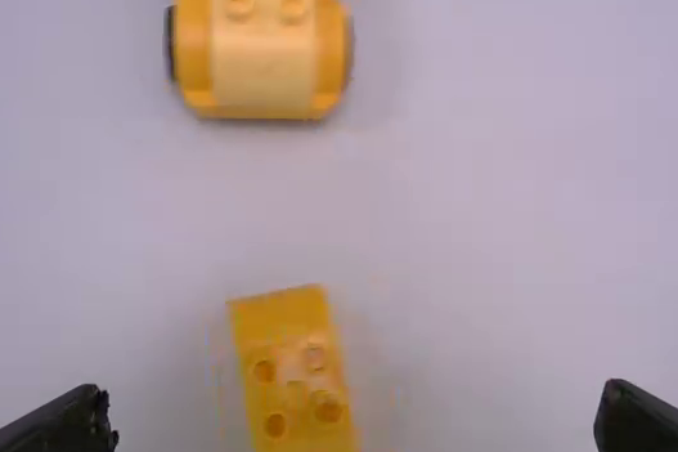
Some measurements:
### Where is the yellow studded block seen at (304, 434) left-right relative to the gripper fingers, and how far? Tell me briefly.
Looks like 15 mm left.

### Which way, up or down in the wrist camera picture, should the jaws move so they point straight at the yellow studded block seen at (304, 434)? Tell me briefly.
Down, in its own frame.

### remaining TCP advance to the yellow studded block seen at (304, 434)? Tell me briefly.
39 mm or so.

